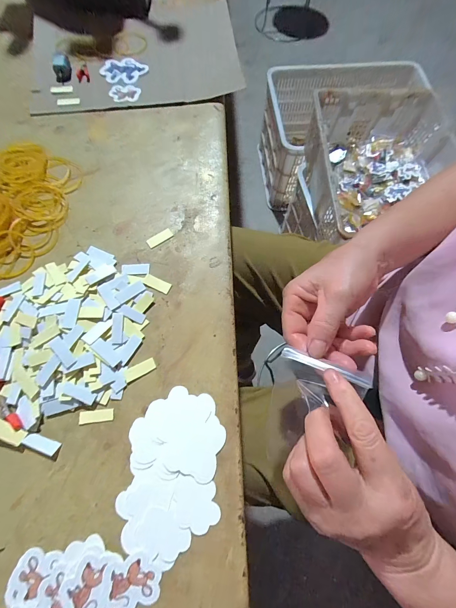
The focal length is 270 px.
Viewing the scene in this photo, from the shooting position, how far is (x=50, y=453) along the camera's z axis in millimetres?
214

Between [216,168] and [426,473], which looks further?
[216,168]

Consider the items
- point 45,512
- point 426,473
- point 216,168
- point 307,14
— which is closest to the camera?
point 45,512

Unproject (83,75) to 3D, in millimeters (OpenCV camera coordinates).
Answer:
(-192, -303, 357)

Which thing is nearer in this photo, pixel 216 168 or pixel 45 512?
pixel 45 512

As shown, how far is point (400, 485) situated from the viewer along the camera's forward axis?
0.166 metres

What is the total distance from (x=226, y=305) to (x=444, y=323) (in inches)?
7.53

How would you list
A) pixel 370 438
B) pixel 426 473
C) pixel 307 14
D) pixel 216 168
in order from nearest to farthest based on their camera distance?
pixel 370 438, pixel 426 473, pixel 216 168, pixel 307 14

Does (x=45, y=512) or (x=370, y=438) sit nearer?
(x=370, y=438)

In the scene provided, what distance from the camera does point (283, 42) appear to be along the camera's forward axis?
1652 millimetres

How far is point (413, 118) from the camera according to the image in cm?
86.2

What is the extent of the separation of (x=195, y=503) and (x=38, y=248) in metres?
0.281

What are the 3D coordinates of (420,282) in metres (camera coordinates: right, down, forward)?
(0.192, -0.022, 0.269)

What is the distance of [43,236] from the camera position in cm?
28.3

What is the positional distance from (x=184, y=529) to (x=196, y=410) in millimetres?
84

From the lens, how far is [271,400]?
1.183 feet

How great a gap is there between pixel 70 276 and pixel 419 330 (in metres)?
0.337

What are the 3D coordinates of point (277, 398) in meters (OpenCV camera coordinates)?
(0.066, 0.127, 0.363)

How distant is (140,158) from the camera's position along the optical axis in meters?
0.319

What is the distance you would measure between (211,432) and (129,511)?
82mm

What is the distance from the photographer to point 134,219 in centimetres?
29.5

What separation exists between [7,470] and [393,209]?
0.422 meters

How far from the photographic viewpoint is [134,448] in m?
0.221
